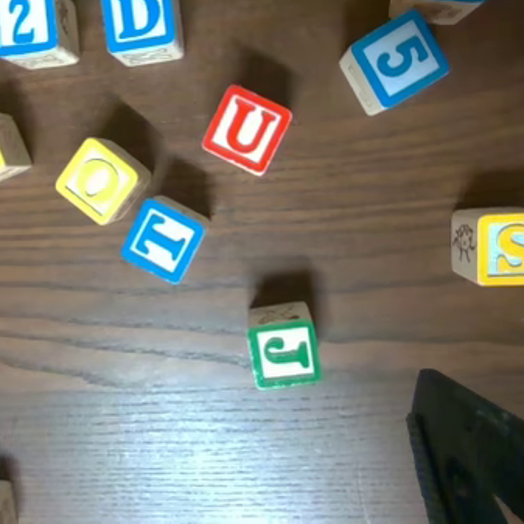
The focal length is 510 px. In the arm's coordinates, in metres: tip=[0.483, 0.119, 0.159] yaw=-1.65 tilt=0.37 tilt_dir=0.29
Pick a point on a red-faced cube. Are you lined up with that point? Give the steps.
Red-faced cube: at (249, 125)
Where the gripper would land: (233, 284)
Gap right in the image ≈ 0.007 m
Gap up in the image ≈ 0.075 m
Image right, in the arm's axes = (cos(yaw), sin(yaw)) = (cos(-1.65), sin(-1.65)) = (-0.079, -0.997)
Image up, in the arm's axes = (-sin(yaw), cos(yaw)) = (0.997, -0.079)
Move = gap right × image right + gap up × image up = 0.007 × (-0.079, -0.997) + 0.075 × (0.997, -0.079) = (0.074, -0.013) m
Goal = tip + move = (0.483, 0.119) + (0.074, -0.013) = (0.557, 0.106) m
Length of the move = √(0.074² + (-0.013)²) = 0.075 m
Lined up (within 0.02 m)? 0.075 ≥ 0.02, so no
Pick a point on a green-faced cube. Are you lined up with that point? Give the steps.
Green-faced cube: at (280, 324)
Where the gripper would land: (233, 284)
Gap right in the image ≈ 0.022 m
Gap up in the image ≈ -0.012 m
Image right, in the arm's axes = (cos(yaw), sin(yaw)) = (cos(-1.65), sin(-1.65)) = (-0.079, -0.997)
Image up, in the arm's axes = (-sin(yaw), cos(yaw)) = (0.997, -0.079)
Move = gap right × image right + gap up × image up = 0.022 × (-0.079, -0.997) + (-0.012) × (0.997, -0.079) = (-0.014, -0.021) m
Goal = tip + move = (0.483, 0.119) + (-0.014, -0.021) = (0.469, 0.098) m
Length of the move = √((-0.014)² + (-0.021)²) = 0.025 m
Lined up (within 0.02 m)? 0.025 ≥ 0.02, so no
